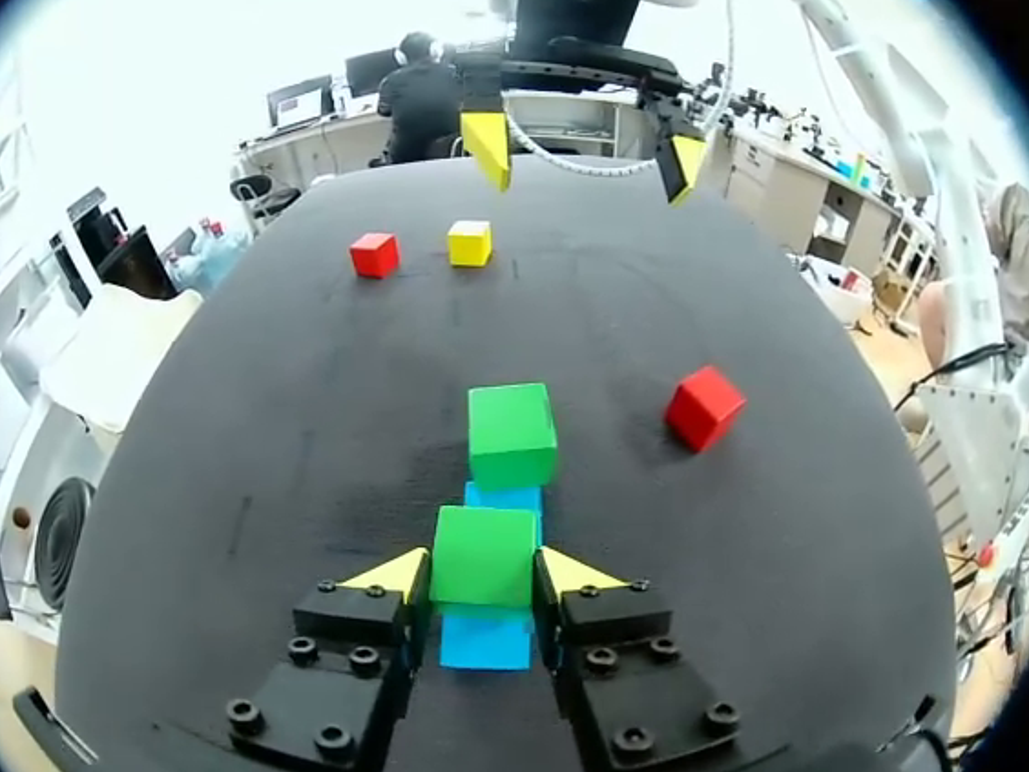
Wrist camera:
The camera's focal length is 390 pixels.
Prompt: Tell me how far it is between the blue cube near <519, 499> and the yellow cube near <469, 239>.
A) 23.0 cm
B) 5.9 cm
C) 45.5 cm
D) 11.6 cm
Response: A

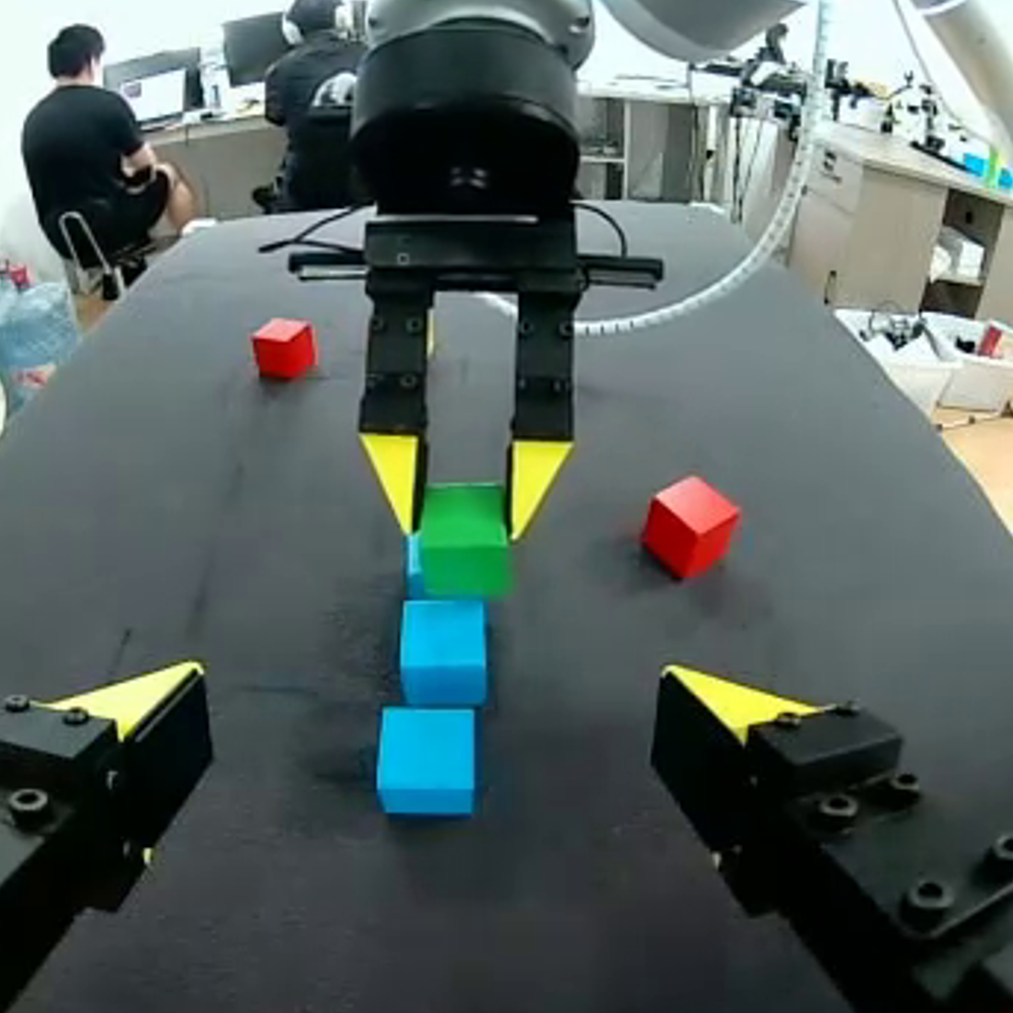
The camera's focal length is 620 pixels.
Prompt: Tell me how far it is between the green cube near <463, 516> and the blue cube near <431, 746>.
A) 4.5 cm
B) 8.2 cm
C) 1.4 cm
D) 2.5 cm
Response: B

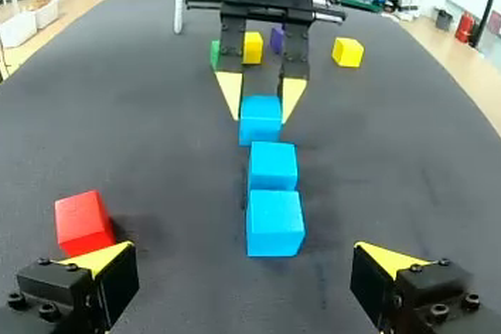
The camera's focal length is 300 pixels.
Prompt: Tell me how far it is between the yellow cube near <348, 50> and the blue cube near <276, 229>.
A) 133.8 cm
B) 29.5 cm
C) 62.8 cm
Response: B

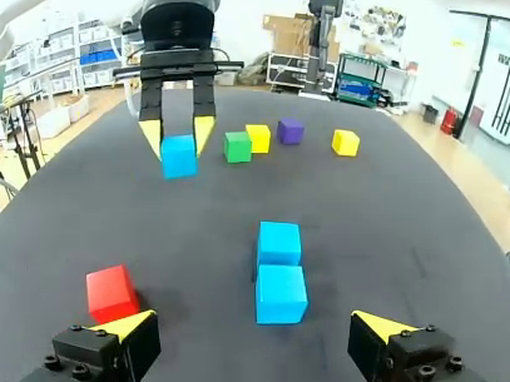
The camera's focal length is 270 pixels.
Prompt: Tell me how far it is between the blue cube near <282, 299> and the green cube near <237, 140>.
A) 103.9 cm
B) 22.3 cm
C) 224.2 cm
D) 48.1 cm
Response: B

